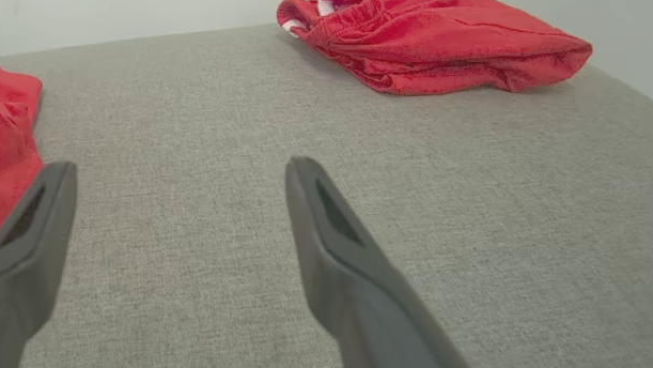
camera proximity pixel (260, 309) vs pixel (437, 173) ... pixel (260, 309)
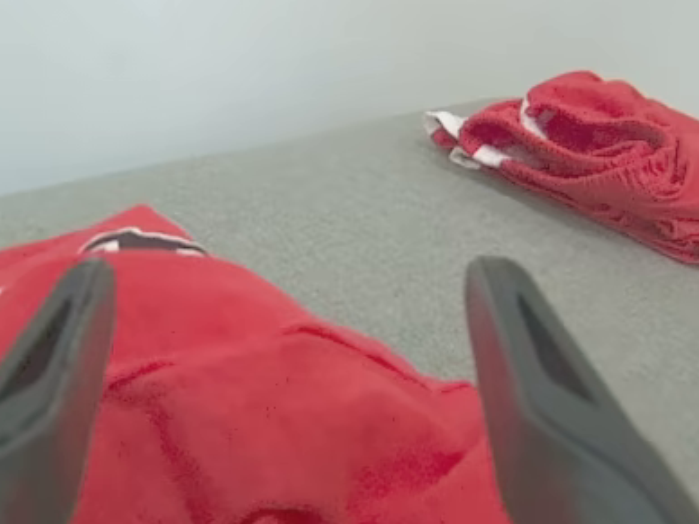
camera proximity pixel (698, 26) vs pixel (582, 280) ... pixel (582, 280)
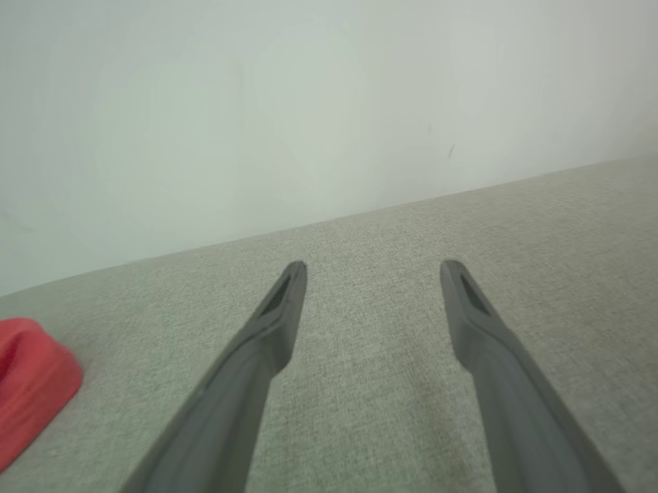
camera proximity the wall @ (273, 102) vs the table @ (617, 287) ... the table
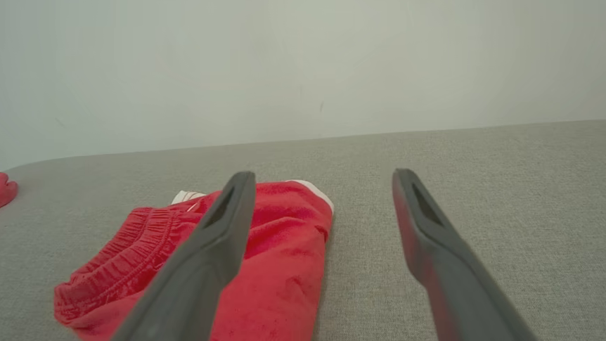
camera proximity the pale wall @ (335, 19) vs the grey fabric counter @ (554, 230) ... the grey fabric counter
